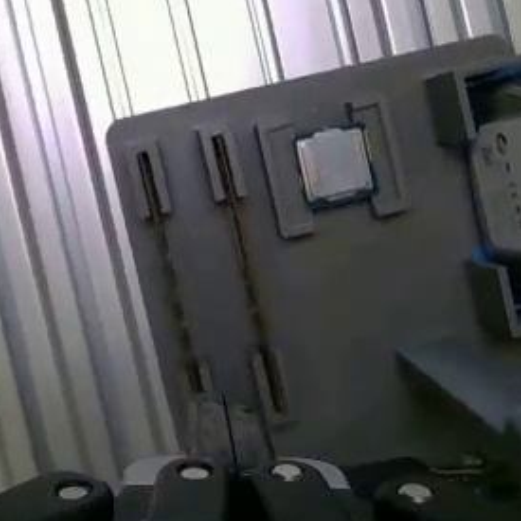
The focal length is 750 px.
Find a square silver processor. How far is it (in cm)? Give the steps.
Pixel: (334, 158)
Opposite edges: (327, 129), (342, 201)
Size in pixels = √((342 − 327)² + (201 − 129)²) = 74 px
Actual size ≈ 3.6 cm
Distance from the camera = focal length × actual size / size in pixels = 750 × 3.6 / 74 = 36.5 cm
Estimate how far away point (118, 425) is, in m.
0.378
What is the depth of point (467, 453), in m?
0.350
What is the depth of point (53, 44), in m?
0.377
